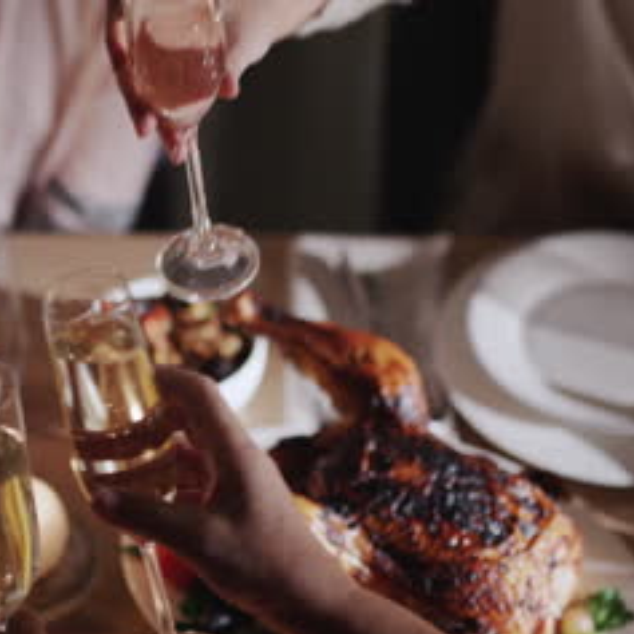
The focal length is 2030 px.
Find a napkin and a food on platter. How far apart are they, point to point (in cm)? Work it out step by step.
Napkin: pixel (365, 298), depth ~ 155.1 cm
Food on platter: pixel (421, 498), depth ~ 127.8 cm
Gap in the image plane ~ 13.4 cm
Depth gap = 155.1 - 127.8 = 27.3 cm
Straight-line distance = sqrt(gap in the image plane**2 + depth gap**2) = sqrt(13.4**2 + 27.3**2) = 30.4 cm
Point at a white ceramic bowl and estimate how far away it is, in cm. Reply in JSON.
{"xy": [242, 373], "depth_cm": 140.1}
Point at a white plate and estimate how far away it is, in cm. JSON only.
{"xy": [605, 448], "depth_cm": 144.2}
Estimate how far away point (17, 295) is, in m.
1.570
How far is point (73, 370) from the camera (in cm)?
112.5
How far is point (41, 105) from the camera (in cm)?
183.9
